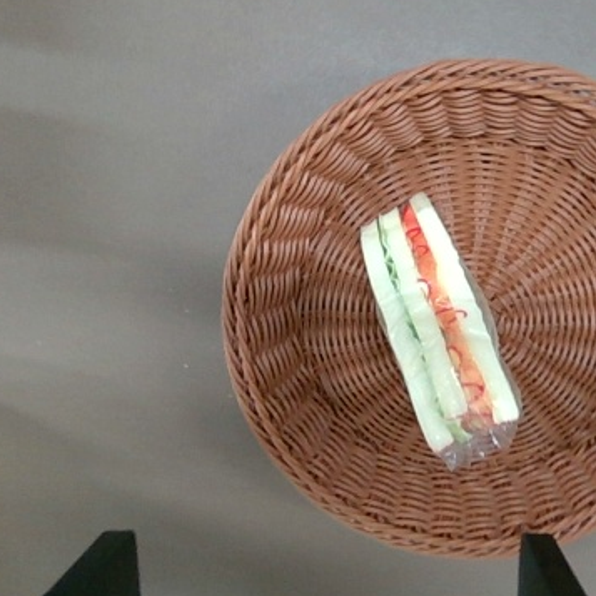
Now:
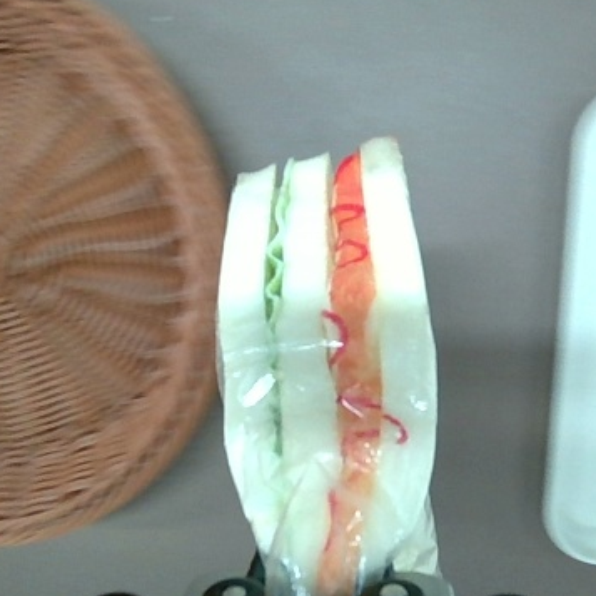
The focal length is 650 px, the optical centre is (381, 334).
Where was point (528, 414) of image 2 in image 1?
out of view
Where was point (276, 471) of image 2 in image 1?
moved
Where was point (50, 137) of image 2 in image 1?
[560, 225]
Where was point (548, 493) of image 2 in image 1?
out of view
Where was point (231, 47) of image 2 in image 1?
out of view
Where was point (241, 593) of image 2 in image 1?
on the gripper
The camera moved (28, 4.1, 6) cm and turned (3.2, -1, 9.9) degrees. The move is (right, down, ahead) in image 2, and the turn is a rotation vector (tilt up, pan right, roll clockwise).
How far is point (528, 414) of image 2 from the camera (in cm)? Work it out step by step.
In image 1: out of view, so can't triangulate
Depth by eye ≈ 37.1 cm
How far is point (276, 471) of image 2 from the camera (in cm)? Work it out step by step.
In image 1: it moved, so can't triangulate
Depth by eye ≈ 12.6 cm
